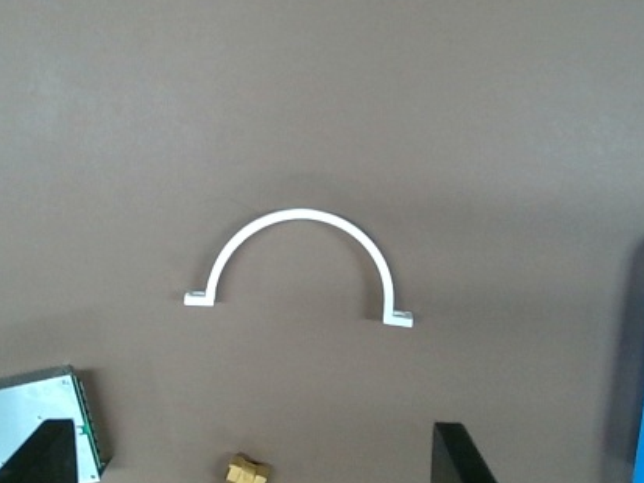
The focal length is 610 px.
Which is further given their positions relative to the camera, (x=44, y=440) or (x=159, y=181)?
(x=159, y=181)

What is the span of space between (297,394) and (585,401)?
268 mm

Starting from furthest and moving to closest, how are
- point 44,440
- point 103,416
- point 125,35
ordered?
point 103,416 → point 125,35 → point 44,440

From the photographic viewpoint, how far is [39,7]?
0.50 meters

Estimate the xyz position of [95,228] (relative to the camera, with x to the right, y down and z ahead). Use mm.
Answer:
(-200, -12, 523)

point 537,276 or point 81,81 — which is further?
point 537,276

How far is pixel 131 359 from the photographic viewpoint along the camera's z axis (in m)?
0.54

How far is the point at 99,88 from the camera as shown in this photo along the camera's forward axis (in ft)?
1.67

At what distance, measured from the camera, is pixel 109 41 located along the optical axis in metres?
0.50

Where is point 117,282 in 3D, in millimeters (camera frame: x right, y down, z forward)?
(-182, 37, 531)

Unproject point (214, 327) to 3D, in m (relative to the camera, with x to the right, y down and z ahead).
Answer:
(-0.097, 0.078, 0.542)

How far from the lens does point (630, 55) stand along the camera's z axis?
0.53 meters

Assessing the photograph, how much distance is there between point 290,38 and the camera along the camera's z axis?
1.682 feet

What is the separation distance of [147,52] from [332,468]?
0.41 m

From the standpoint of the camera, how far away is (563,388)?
1.872ft

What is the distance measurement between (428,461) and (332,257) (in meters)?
0.21

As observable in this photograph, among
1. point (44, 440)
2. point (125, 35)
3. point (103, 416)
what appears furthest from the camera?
point (103, 416)

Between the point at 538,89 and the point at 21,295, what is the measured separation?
493mm

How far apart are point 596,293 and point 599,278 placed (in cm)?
1.5

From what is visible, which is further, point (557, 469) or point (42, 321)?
point (557, 469)

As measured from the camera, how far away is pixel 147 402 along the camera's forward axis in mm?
547

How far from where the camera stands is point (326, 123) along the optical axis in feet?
1.72

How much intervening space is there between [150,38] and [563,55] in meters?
0.36
